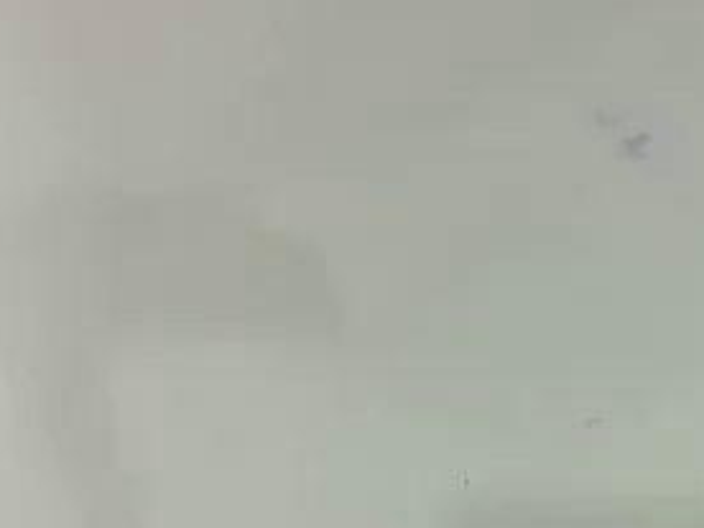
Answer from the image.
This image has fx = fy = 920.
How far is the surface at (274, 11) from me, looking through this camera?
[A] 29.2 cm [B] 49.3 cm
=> [A]
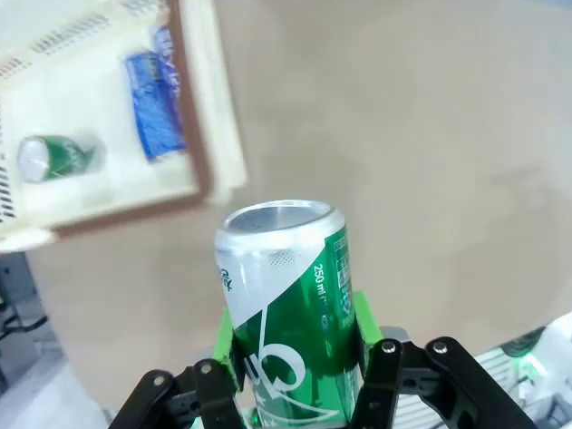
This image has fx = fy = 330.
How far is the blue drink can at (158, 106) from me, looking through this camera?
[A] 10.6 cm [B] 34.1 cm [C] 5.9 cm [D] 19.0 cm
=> [B]
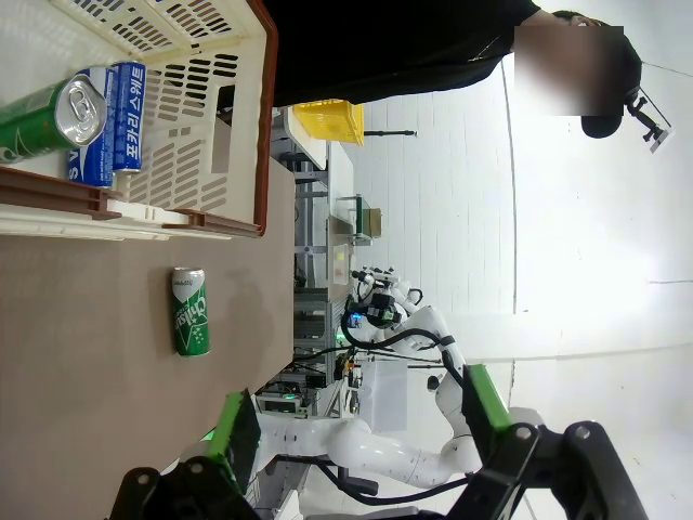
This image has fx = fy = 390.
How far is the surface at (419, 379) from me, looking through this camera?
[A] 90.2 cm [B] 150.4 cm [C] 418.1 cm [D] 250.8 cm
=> [C]
